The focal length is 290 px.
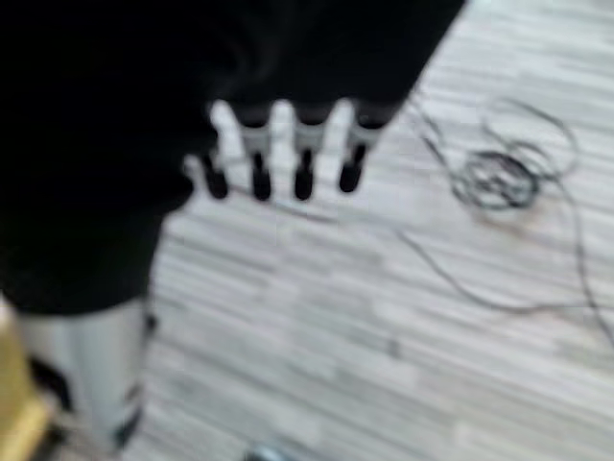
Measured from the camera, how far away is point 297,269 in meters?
0.493

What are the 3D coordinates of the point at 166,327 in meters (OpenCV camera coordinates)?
(-0.214, 0.142, 0.455)

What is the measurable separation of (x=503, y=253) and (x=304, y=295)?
335 mm

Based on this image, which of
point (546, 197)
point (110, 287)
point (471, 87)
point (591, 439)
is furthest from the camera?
point (471, 87)

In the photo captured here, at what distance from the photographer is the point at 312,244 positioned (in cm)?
51.7

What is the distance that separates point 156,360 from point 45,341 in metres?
0.457

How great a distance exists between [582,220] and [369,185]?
36.9cm

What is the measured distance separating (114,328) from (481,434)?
0.458 m

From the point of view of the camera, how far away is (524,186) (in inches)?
21.64

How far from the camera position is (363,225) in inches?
20.90

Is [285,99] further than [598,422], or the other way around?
[598,422]

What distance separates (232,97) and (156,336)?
0.471m

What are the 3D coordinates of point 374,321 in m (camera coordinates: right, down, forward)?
(0.106, 0.128, 0.439)

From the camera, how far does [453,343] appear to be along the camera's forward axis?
1.362ft

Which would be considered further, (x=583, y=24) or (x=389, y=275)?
(x=583, y=24)

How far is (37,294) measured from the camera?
4.2 centimetres

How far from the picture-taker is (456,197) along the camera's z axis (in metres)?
0.548

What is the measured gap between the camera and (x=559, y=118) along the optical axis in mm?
635

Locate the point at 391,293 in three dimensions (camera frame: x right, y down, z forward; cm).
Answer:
(13.9, 9.1, 46.0)

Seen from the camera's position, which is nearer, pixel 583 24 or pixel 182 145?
pixel 182 145

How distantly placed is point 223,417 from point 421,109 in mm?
725

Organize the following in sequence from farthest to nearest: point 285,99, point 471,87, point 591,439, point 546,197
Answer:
point 471,87, point 546,197, point 591,439, point 285,99

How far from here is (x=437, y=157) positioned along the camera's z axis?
1.989 feet
